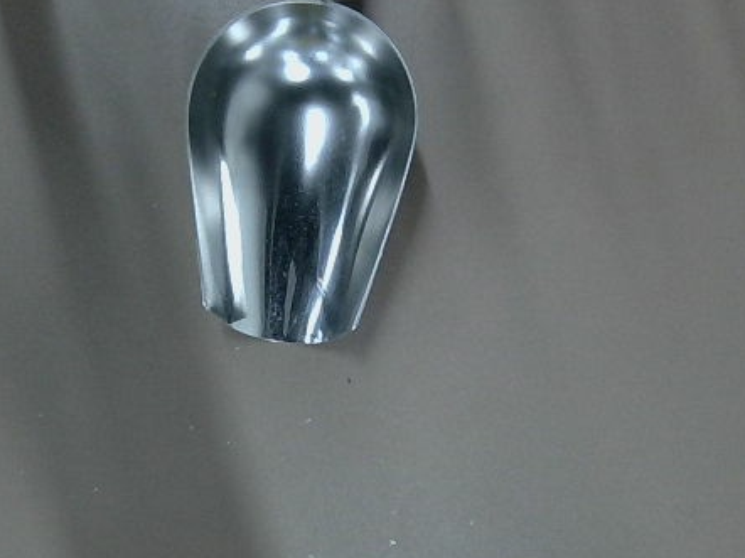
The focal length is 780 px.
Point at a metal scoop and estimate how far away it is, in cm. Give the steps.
Pixel: (304, 113)
Opposite edges: (189, 129), (415, 129)
Size in pixels = 415 - 189 = 226 px
Physical size ~ 9.6 cm
Distance from the camera = focal length * physical size / size in pixels = 780 * 9.6 / 226 = 33.1 cm
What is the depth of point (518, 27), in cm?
36.0
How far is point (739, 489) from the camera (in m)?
0.36
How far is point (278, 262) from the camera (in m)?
0.34
